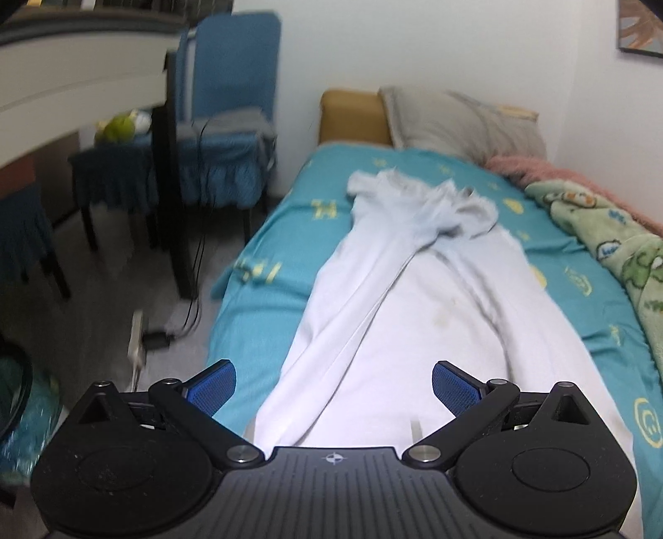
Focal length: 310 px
Operator: When you look at this photo, can you tell me which of the two, pixel (326,99) or pixel (382,220), is positioned farther away from the camera that took it? Tell me briefly.
Robot: Pixel (326,99) is further.
Operator: When you look at this photo, can you tell me which of the two, pixel (226,109) or pixel (195,339), is positioned farther away from the camera that took it? Tell me briefly.
Robot: Pixel (226,109) is further.
Operator: Need depth of pixel (325,58) from the camera. Tell me briefly.
Robot: Depth: 40.4 inches.
Operator: distance camera pixel (547,144)
Tell me briefly.
Robot: 43.5 inches, roughly.
Operator: Determine whether pixel (274,106) is positioned at a distance of less than 20 inches from the camera. Answer yes or no.
Robot: No
